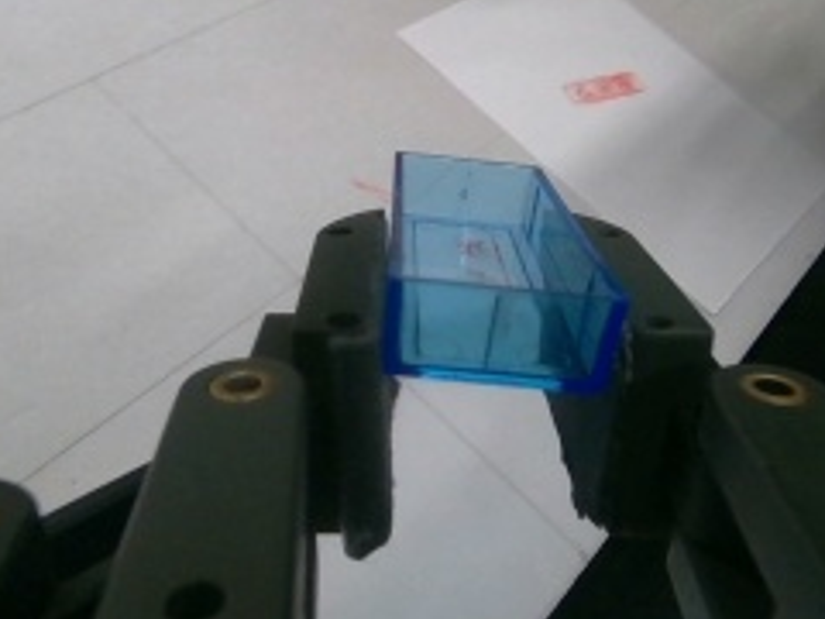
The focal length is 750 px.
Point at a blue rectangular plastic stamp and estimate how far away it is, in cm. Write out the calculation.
Position in the image: (503, 294)
Edges: (389, 261), (621, 286)
Size in pixels = √((621 - 389)² + (286 - 261)²) = 233 px
Actual size ≈ 2.8 cm
Depth = focal length · actual size / size in pixels = 750 · 2.8 / 233 = 9.0 cm
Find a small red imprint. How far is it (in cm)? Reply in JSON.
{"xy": [620, 84], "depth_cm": 28.5}
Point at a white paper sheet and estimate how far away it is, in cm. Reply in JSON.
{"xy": [685, 166], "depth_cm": 27.2}
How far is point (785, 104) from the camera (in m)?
0.307
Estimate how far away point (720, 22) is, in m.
0.323
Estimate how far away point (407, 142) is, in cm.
24.3
